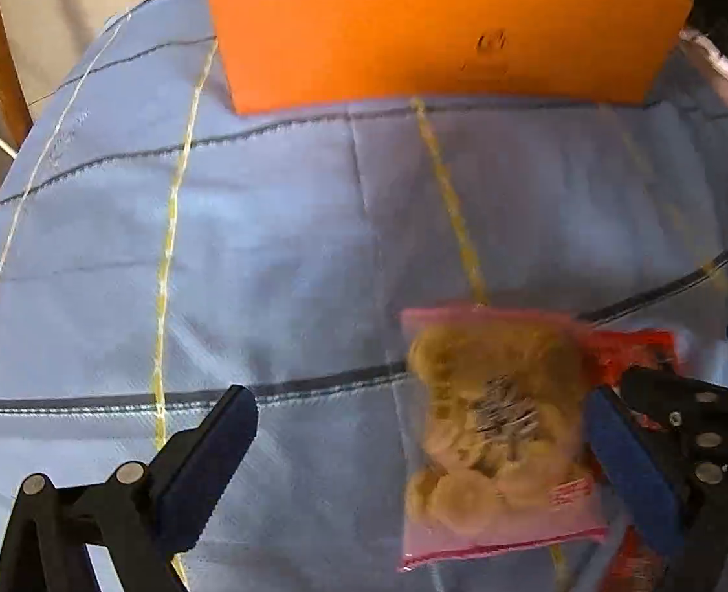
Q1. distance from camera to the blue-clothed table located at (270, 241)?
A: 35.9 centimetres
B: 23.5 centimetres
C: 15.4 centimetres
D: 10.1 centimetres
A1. C

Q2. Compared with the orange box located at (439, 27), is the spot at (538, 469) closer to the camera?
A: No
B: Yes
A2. B

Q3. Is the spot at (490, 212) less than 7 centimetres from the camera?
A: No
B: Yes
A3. A

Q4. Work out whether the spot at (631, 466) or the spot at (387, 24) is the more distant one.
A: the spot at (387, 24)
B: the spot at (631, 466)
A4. A

